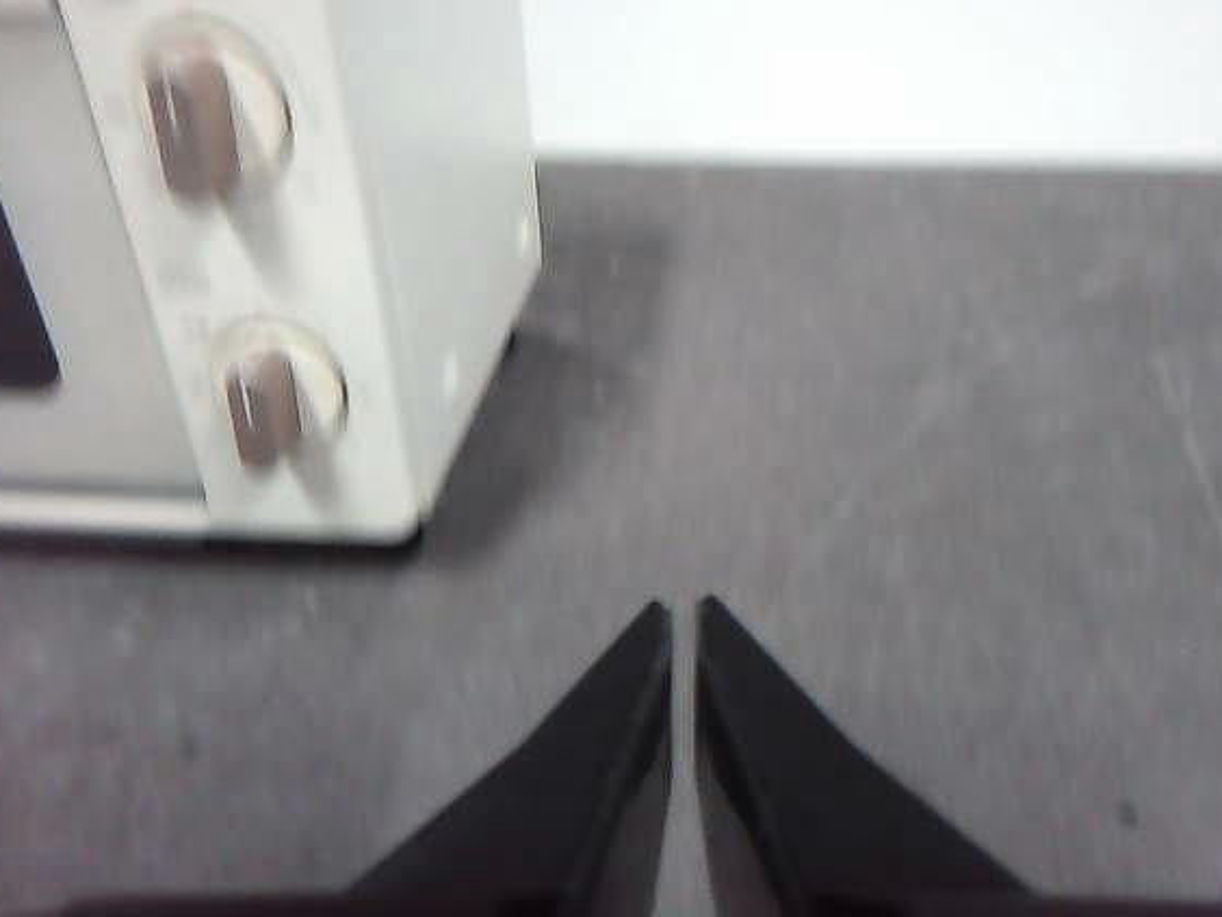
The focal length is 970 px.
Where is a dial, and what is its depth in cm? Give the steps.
Pixel: (215, 105)
Edge pixels: (204, 20), (230, 198)
Size in pixels = √((230 − 204)² + (198 − 20)²) = 180 px
Physical size ≈ 4.0 cm
Depth = focal length × physical size / size in pixels = 970 × 4.0 / 180 = 21.6 cm
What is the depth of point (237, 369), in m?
0.260
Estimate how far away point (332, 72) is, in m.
0.226
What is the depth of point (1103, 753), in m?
0.262
